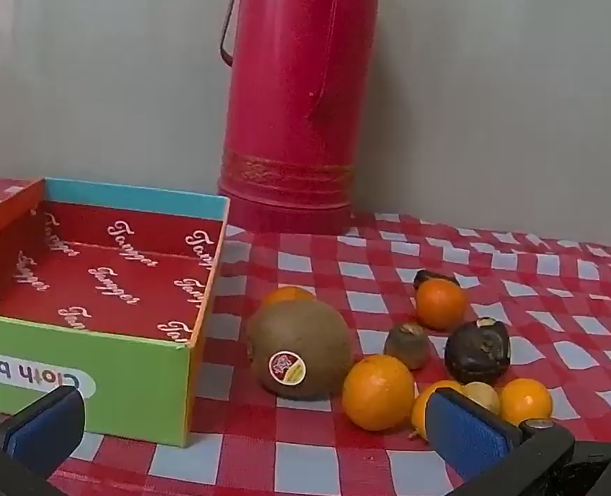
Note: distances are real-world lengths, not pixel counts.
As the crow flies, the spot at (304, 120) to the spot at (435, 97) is 239 mm.
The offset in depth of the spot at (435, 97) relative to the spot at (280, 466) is 409 mm.
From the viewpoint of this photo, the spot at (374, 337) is 363 mm away.
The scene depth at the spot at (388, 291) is 441 mm.
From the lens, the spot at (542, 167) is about 675 mm away.
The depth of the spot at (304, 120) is 487 mm.
